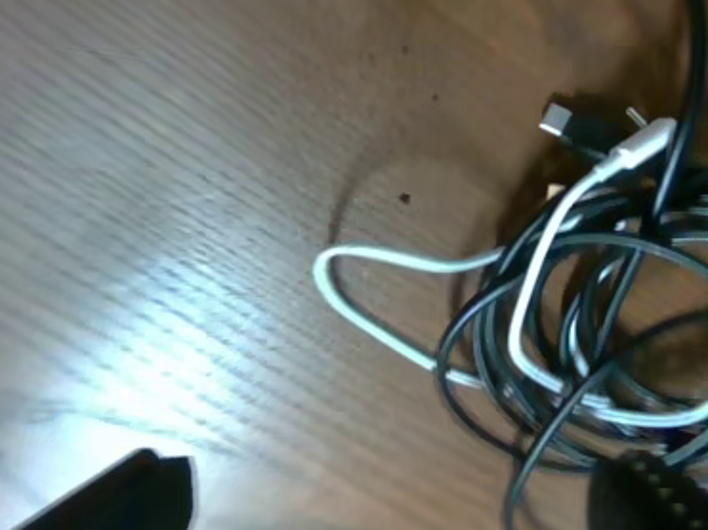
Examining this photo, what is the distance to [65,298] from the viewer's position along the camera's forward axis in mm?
206

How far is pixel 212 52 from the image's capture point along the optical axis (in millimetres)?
176

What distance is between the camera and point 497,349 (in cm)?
20.2

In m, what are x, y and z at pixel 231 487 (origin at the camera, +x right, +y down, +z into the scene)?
(-0.047, 0.086, 0.242)

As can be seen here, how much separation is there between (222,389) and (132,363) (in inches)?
1.25

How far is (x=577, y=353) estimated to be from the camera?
0.203 metres

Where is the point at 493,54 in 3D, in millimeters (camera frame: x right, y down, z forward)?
(41, -61, 178)

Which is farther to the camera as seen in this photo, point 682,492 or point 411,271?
point 411,271

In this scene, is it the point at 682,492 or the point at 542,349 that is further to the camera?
the point at 542,349

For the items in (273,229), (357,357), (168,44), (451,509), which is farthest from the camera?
(451,509)

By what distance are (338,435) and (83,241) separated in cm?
11.2

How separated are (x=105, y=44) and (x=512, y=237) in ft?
0.439

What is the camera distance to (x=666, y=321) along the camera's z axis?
0.712ft

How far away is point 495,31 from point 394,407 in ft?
0.438

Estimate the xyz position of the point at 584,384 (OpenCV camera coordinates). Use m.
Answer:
(0.077, 0.040, 0.202)

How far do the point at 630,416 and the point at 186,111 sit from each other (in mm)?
178

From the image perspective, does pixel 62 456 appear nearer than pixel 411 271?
No

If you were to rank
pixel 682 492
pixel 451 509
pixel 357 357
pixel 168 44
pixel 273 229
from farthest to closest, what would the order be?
pixel 451 509, pixel 357 357, pixel 273 229, pixel 168 44, pixel 682 492

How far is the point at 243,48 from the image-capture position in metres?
0.176

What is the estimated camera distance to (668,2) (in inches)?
6.82

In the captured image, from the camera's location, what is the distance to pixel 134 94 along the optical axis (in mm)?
180

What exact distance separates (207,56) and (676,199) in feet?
0.461

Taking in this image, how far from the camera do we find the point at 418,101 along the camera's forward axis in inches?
7.21
